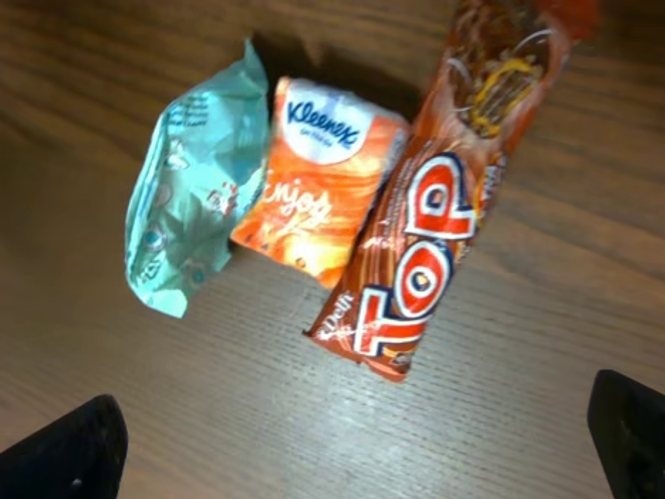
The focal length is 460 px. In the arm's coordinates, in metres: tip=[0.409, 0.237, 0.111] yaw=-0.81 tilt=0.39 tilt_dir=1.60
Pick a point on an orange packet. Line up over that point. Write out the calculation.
Orange packet: pixel (338, 137)
Going straight down, the gripper lands at: (414, 303)
Offset right in the picture: about -0.028 m
Offset up in the picture: about 0.064 m
Picture right, in the arm's axes = (cos(yaw), sin(yaw)) = (cos(-0.81), sin(-0.81)) = (0.689, -0.724)
Picture up, in the arm's axes = (-sin(yaw), cos(yaw)) = (0.724, 0.689)
Move = offset right * picture right + offset up * picture up = -0.028 * (0.689, -0.724) + 0.064 * (0.724, 0.689) = (0.027, 0.064) m
Target = tip + move = (0.409, 0.237) + (0.027, 0.064) = (0.436, 0.301) m
Distance to move = sqrt(0.027^2 + 0.064^2) = 0.069 m
Already lined up (within 0.02 m)? 0.069 >= 0.02, so no
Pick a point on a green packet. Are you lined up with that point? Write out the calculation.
Green packet: pixel (196, 192)
Going straight down, the gripper lands at: (414, 303)
Offset right in the picture: about -0.088 m
Offset up in the picture: about 0.044 m
Picture right, in the arm's axes = (cos(yaw), sin(yaw)) = (cos(-0.81), sin(-0.81)) = (0.689, -0.724)
Picture up, in the arm's axes = (-sin(yaw), cos(yaw)) = (0.724, 0.689)
Move = offset right * picture right + offset up * picture up = -0.088 * (0.689, -0.724) + 0.044 * (0.724, 0.689) = (-0.029, 0.094) m
Target = tip + move = (0.409, 0.237) + (-0.029, 0.094) = (0.380, 0.331) m
Distance to move = sqrt((-0.029)^2 + 0.094^2) = 0.098 m
Lined up (within 0.02 m)? 0.098 >= 0.02, so no
